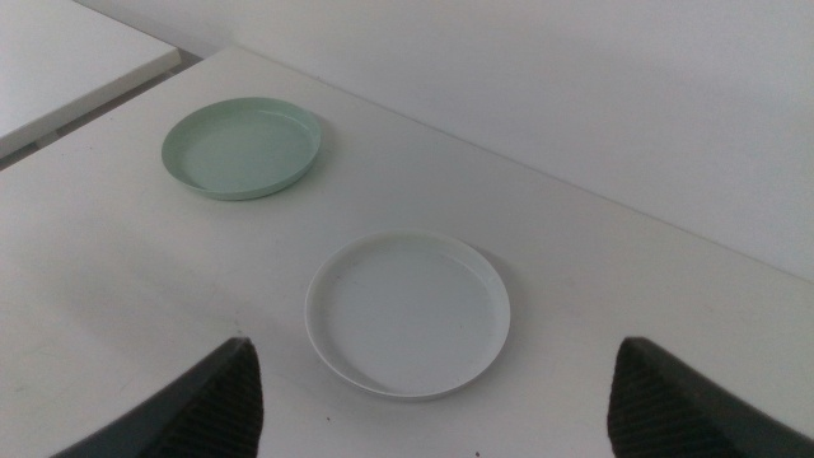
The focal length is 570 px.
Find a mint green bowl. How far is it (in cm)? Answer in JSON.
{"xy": [242, 146], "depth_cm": 70.0}
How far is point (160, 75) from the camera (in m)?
0.863
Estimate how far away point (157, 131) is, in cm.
71.8
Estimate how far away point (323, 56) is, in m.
0.782
